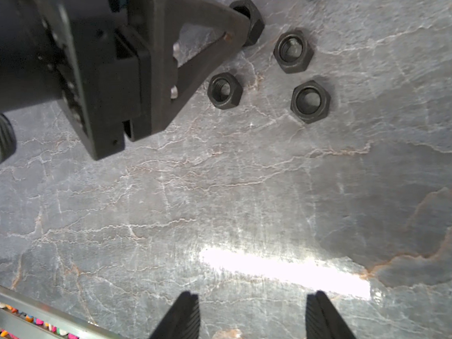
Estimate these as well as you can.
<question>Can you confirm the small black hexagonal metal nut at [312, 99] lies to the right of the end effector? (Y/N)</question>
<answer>Y</answer>
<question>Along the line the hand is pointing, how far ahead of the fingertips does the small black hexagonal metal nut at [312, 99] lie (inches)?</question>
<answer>3.7 inches.</answer>
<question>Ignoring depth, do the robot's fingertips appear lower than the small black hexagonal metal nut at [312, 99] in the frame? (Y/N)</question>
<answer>Y.</answer>
